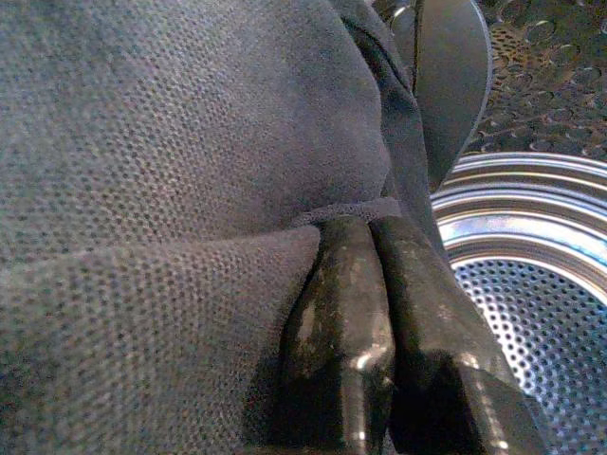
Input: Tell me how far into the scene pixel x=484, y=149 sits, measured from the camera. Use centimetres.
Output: Looking through the camera, pixel x=484, y=149 is about 50.1cm away.
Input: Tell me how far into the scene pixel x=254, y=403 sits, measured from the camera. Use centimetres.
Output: Looking through the camera, pixel x=254, y=403 is about 6.4cm away.
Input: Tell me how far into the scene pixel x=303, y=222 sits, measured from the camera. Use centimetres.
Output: Looking through the camera, pixel x=303, y=222 is about 9.4cm away.
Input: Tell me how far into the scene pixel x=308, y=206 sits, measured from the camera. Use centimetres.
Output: Looking through the camera, pixel x=308, y=206 is about 9.8cm away.
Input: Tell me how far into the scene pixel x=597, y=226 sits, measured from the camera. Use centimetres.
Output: Looking through the camera, pixel x=597, y=226 is about 48.1cm away.
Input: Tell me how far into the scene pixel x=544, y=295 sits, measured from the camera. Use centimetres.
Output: Looking through the camera, pixel x=544, y=295 is about 49.9cm away.
